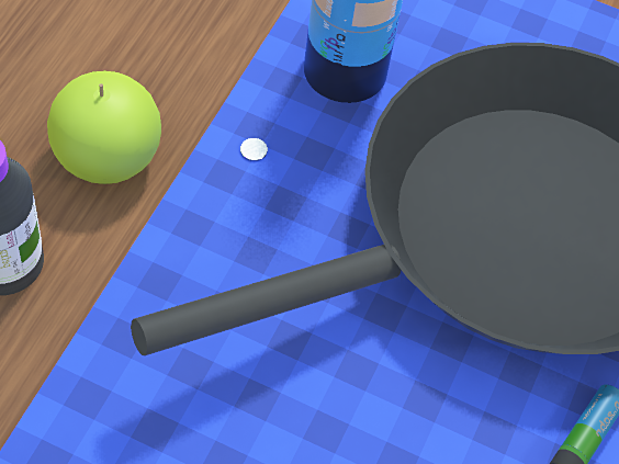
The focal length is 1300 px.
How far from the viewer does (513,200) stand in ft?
2.881

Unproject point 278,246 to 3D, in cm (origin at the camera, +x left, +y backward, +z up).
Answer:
(2.0, -84.8, -0.9)

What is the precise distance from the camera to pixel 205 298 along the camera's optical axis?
748 millimetres

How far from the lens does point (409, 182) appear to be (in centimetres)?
87.9

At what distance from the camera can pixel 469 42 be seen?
0.955 meters

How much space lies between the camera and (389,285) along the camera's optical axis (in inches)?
33.04

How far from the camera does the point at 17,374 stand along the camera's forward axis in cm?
78.7

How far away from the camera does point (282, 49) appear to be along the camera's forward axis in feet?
3.074

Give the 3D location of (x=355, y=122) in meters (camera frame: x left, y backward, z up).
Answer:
(-0.032, -0.907, 0.076)

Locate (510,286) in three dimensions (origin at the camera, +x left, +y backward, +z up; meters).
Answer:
(-0.129, -0.841, -0.035)

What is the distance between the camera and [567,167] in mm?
896

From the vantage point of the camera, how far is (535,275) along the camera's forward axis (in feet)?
2.780
